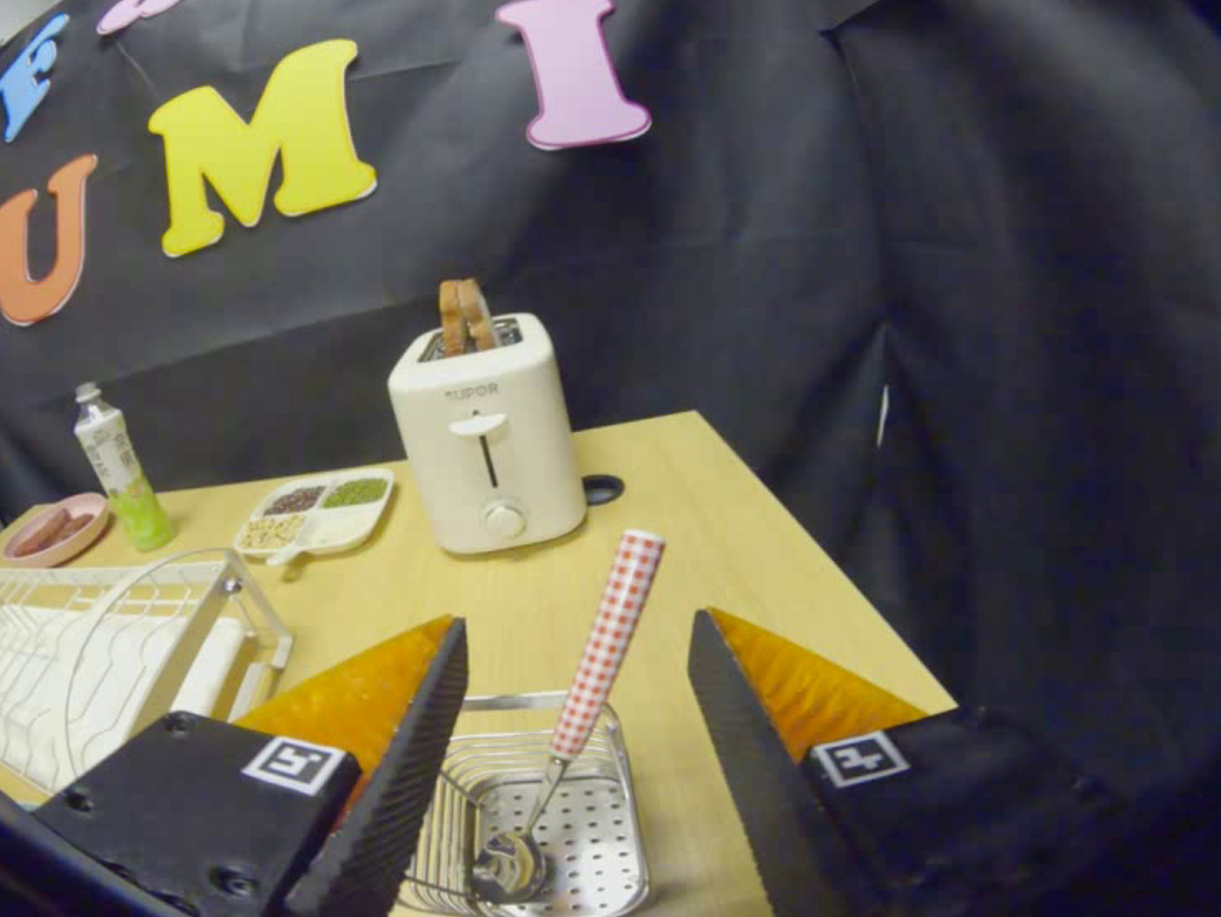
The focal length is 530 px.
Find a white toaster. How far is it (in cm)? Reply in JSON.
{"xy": [475, 403], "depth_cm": 36.2}
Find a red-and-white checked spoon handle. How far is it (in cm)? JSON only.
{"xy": [637, 555], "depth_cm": 12.7}
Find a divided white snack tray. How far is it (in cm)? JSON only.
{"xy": [336, 530], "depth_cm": 45.2}
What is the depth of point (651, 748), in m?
0.22
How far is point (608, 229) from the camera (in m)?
0.66
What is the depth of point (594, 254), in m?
0.67
